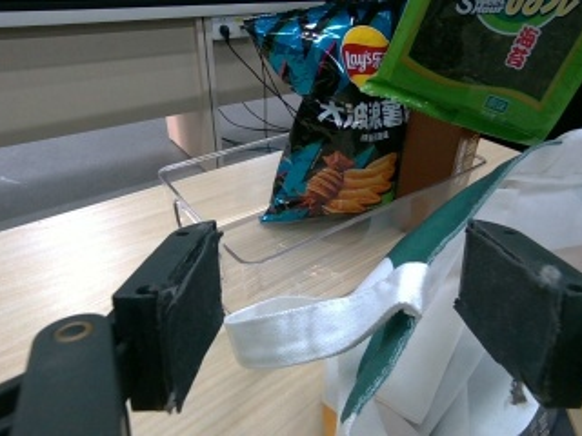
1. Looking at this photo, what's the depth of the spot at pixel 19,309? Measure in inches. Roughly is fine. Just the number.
12
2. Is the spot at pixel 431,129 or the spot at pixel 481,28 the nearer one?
spot at pixel 481,28
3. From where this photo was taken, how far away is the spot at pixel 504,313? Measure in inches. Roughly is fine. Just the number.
3
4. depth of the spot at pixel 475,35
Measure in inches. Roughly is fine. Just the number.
8
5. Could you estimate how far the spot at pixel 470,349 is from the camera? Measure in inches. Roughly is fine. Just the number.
10
